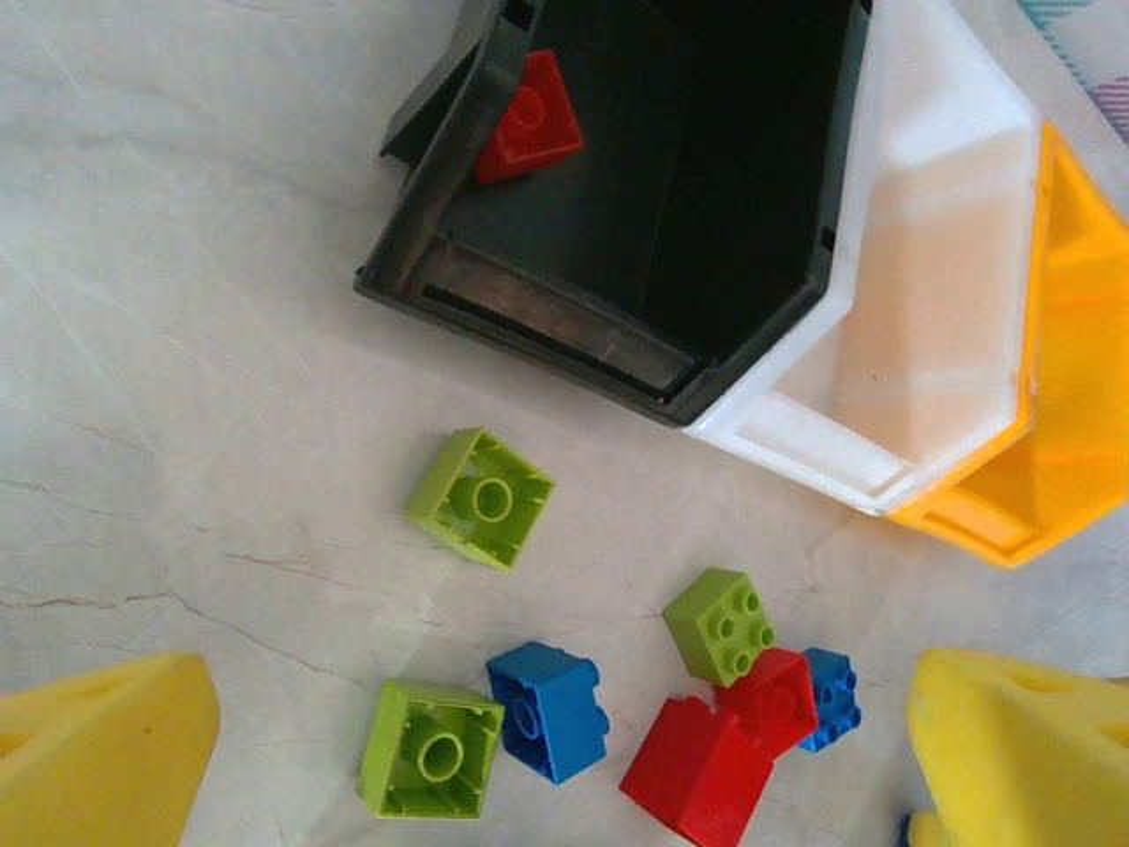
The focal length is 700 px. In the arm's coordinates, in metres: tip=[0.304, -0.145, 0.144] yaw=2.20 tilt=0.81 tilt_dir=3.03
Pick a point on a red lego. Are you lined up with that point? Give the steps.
Red lego: at (699, 772)
Where the gripper would land, going straight down: (299, 591)
Offset right in the image ≈ 0.126 m
Offset up in the image ≈ -0.068 m
Image right, in the arm's axes = (cos(yaw), sin(yaw)) = (cos(2.20), sin(2.20)) = (-0.589, 0.808)
Image up, in the arm's axes = (-sin(yaw), cos(yaw)) = (-0.808, -0.589)
Move = offset right × image right + offset up × image up = 0.126 × (-0.589, 0.808) + (-0.068) × (-0.808, -0.589) = (-0.019, 0.142) m
Goal = tip + move = (0.304, -0.145) + (-0.019, 0.142) = (0.285, -0.003) m
Distance to move = √((-0.019)² + 0.142²) = 0.143 m
Lined up (within 0.02 m)? 0.143 ≥ 0.02, so no
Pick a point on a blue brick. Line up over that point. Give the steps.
Blue brick: at (554, 727)
Where the gripper would land, going straight down: (299, 591)
Offset right in the image ≈ 0.066 m
Offset up in the image ≈ -0.042 m
Image right, in the arm's axes = (cos(yaw), sin(yaw)) = (cos(2.20), sin(2.20)) = (-0.589, 0.808)
Image up, in the arm's axes = (-sin(yaw), cos(yaw)) = (-0.808, -0.589)
Move = offset right × image right + offset up × image up = 0.066 × (-0.589, 0.808) + (-0.042) × (-0.808, -0.589) = (-0.005, 0.078) m
Goal = tip + move = (0.304, -0.145) + (-0.005, 0.078) = (0.299, -0.067) m
Distance to move = √((-0.005)² + 0.078²) = 0.078 m
Lined up to begin with (within 0.02 m)? 0.078 ≥ 0.02, so no
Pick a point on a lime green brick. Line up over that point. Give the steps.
Lime green brick: at (718, 627)
Where the gripper would land, going straight down: (299, 591)
Offset right in the image ≈ 0.142 m
Offset up in the image ≈ -0.021 m
Image right, in the arm's axes = (cos(yaw), sin(yaw)) = (cos(2.20), sin(2.20)) = (-0.589, 0.808)
Image up, in the arm's axes = (-sin(yaw), cos(yaw)) = (-0.808, -0.589)
Move = offset right × image right + offset up × image up = 0.142 × (-0.589, 0.808) + (-0.021) × (-0.808, -0.589) = (-0.067, 0.127) m
Goal = tip + move = (0.304, -0.145) + (-0.067, 0.127) = (0.237, -0.018) m
Distance to move = √((-0.067)² + 0.127²) = 0.144 m
Lined up to begin with (within 0.02 m)? 0.144 ≥ 0.02, so no
